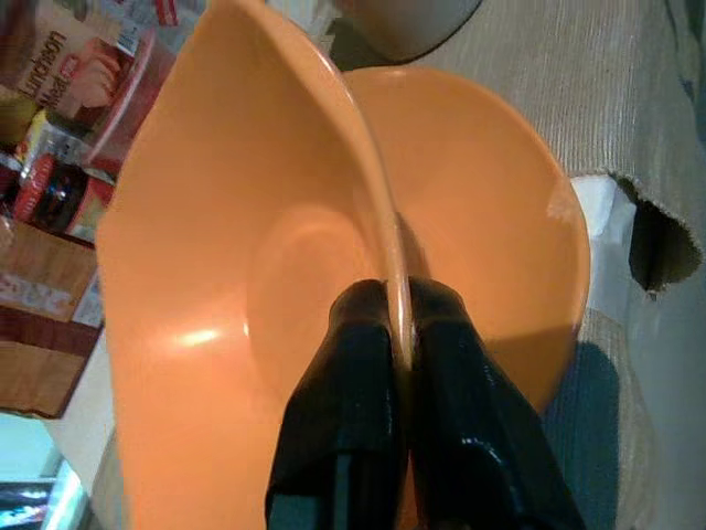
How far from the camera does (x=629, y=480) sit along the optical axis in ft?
0.47

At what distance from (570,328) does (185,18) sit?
452 mm

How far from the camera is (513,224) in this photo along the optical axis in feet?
0.49

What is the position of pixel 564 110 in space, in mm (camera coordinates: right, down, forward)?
(77, -58, 167)

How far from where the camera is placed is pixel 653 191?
0.17m

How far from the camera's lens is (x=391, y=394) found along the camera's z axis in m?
0.06

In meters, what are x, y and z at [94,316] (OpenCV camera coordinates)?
(-0.256, 0.050, 0.435)

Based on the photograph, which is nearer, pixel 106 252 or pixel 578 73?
pixel 578 73

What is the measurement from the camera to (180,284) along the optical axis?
0.22 m

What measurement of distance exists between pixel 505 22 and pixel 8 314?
0.44m

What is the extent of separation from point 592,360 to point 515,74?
122 mm

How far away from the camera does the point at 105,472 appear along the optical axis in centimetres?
32.5

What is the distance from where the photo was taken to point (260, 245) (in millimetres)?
200

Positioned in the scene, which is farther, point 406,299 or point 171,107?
point 171,107

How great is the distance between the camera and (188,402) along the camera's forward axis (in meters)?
0.20

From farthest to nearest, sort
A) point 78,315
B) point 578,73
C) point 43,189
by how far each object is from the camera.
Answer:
point 78,315 > point 43,189 > point 578,73

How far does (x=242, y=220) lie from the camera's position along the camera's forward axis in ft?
0.66

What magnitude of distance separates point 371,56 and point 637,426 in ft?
0.76

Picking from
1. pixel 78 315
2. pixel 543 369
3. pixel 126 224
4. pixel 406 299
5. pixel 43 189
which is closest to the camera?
pixel 406 299

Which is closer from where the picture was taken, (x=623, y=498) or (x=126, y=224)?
(x=623, y=498)

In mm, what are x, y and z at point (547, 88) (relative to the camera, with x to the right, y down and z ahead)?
(75, -69, 175)

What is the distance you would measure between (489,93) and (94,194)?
13.64 inches

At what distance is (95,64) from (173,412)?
0.907ft
